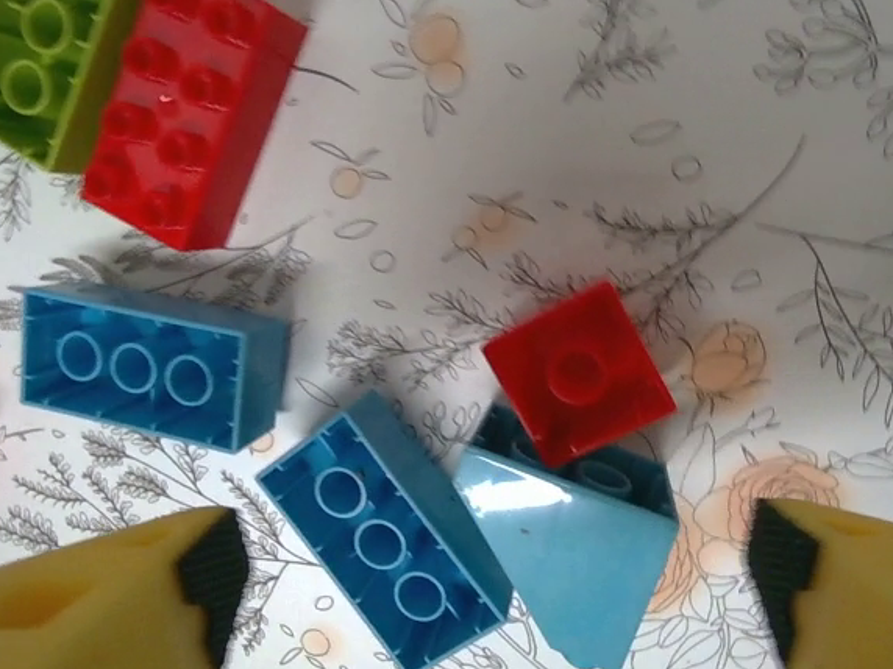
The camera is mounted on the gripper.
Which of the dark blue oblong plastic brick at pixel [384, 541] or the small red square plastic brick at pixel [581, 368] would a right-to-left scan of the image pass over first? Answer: the small red square plastic brick
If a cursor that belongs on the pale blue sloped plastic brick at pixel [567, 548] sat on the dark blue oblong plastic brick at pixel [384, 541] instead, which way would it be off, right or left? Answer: left
